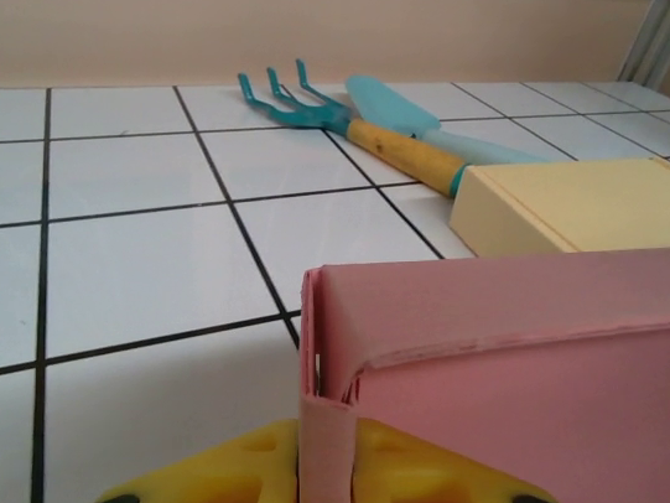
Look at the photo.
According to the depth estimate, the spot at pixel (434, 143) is 14.7 inches from the camera.
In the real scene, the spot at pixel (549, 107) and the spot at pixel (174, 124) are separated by 15.3 inches, point to point.
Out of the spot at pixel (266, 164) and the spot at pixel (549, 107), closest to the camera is the spot at pixel (266, 164).
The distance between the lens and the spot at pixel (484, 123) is 18.2 inches.
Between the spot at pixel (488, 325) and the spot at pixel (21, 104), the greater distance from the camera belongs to the spot at pixel (21, 104).
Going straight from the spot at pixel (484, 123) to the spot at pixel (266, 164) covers 9.1 inches.
